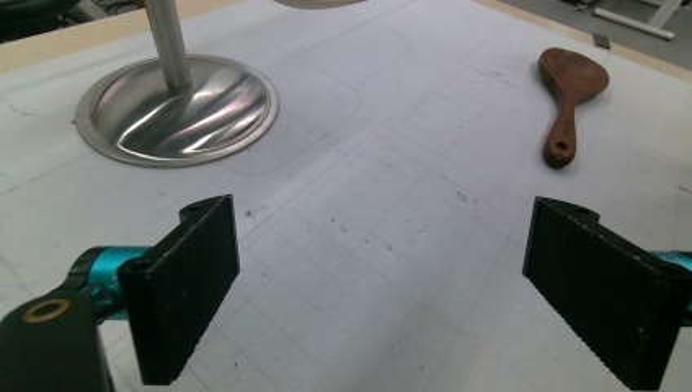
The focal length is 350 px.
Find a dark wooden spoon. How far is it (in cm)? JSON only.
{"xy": [575, 77], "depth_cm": 36.5}
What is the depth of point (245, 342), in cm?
16.9
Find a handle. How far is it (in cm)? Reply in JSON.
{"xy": [560, 139], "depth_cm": 28.9}
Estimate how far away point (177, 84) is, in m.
0.263
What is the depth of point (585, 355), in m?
0.185
